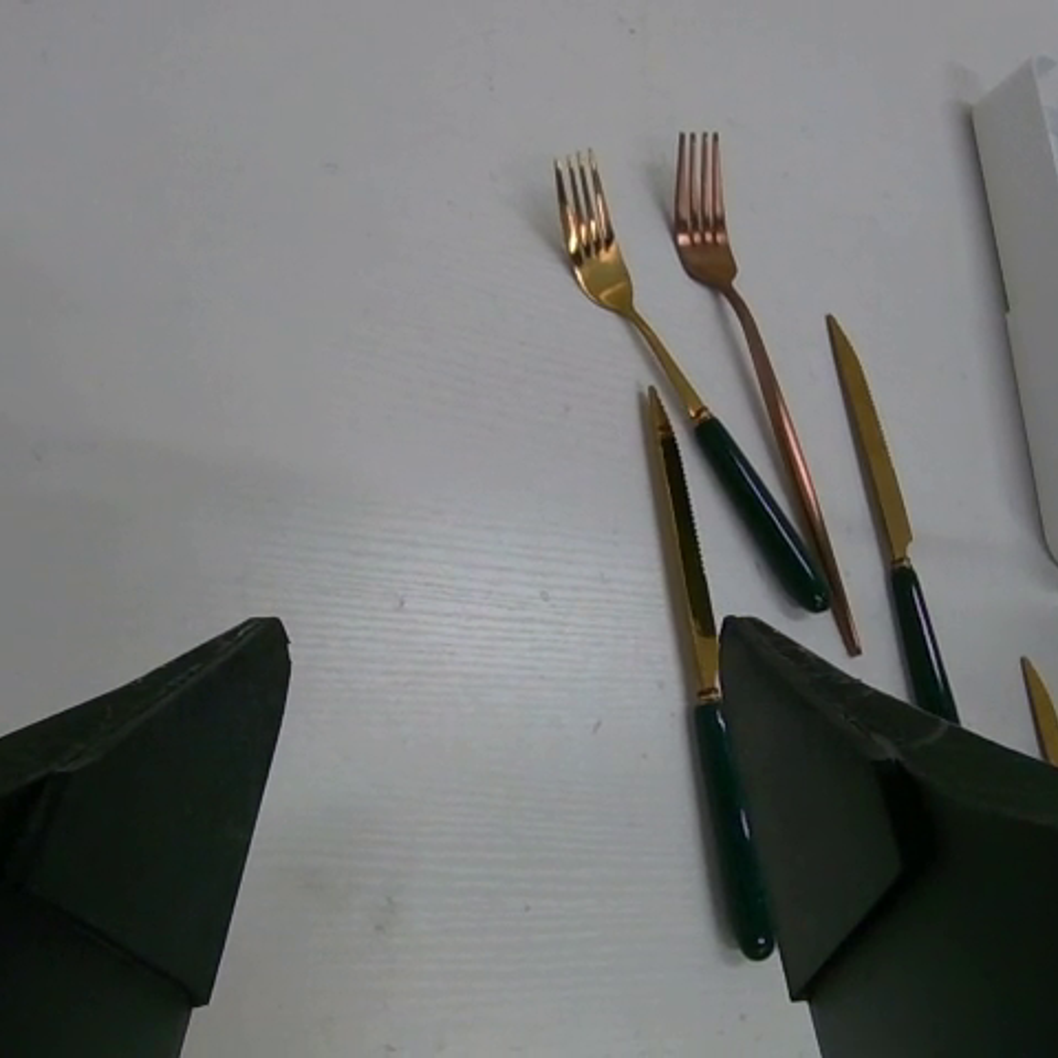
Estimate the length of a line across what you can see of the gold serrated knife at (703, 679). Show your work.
True size ~ 19.6 cm
Edges: (649, 388), (756, 960)
Apparent size = sqrt((756 - 649)**2 + (960 - 388)**2) = 582 px
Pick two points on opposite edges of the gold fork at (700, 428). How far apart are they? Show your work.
True size ~ 18.5 cm
Edges: (555, 164), (796, 603)
Apparent size = sqrt((796 - 555)**2 + (603 - 164)**2) = 501 px
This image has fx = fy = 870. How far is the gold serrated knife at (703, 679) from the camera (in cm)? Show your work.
Depth = focal length * true size / apparent size = 870 * 19.6 / 582 = 29.3 cm
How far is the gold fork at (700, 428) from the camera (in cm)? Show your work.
Depth = focal length * true size / apparent size = 870 * 18.5 / 501 = 32.1 cm
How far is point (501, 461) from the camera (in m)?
0.29
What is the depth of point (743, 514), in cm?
32.4
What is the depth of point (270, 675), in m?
0.14
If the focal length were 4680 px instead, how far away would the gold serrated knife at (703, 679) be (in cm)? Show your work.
Depth = focal length * true size / apparent size = 4680 * 19.6 / 582 = 157.6 cm
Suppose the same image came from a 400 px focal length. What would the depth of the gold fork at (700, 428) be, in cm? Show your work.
Depth = focal length * true size / apparent size = 400 * 18.5 / 501 = 14.8 cm
